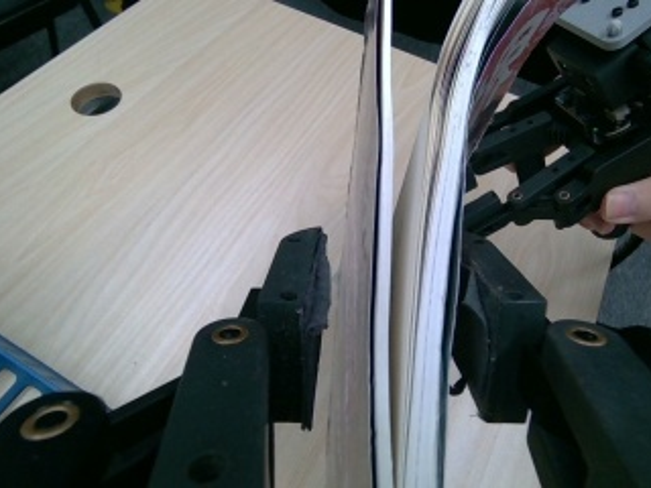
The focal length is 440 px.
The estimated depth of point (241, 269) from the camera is 0.366m.
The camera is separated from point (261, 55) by 0.505m.
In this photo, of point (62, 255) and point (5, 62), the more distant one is point (5, 62).
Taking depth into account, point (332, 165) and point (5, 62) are 1.515m apart.
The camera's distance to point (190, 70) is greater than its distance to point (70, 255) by 0.120m.
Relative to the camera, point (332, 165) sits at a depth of 0.424m.
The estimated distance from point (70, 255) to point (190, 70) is 0.241m.
